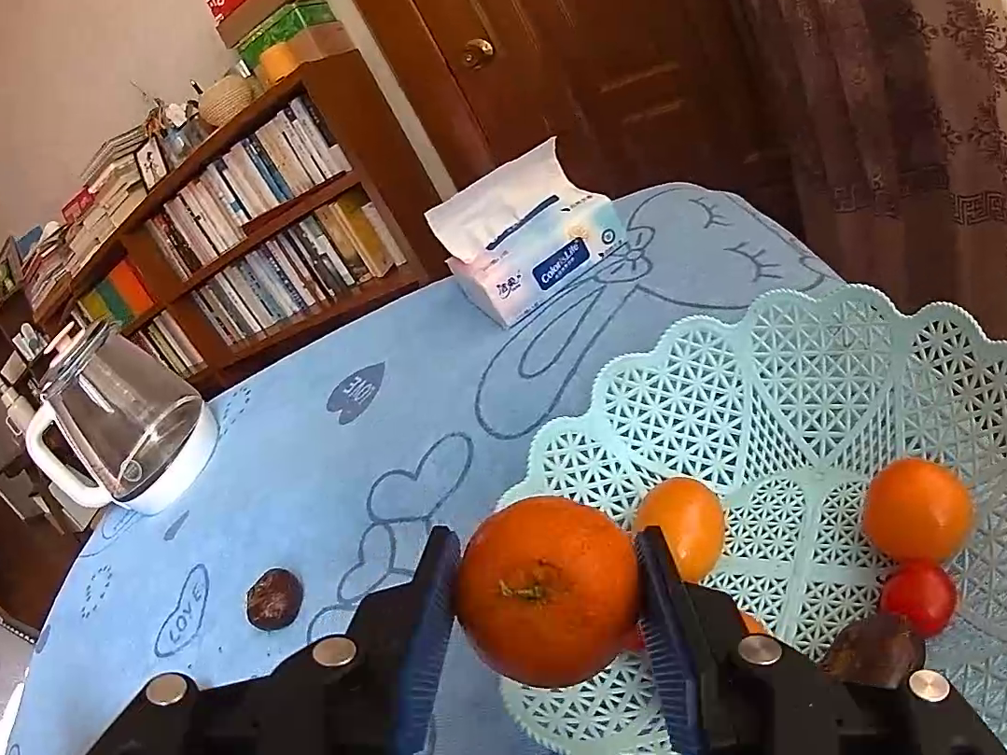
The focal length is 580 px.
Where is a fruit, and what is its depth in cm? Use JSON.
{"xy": [545, 586], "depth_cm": 10.0}
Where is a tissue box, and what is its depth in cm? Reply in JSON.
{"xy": [519, 232], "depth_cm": 43.8}
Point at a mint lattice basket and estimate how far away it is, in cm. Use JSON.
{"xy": [789, 405], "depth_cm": 24.3}
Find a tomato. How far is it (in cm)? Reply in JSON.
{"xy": [923, 594], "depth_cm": 14.8}
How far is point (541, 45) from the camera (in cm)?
109.0
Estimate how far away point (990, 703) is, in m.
0.105
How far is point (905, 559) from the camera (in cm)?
16.6
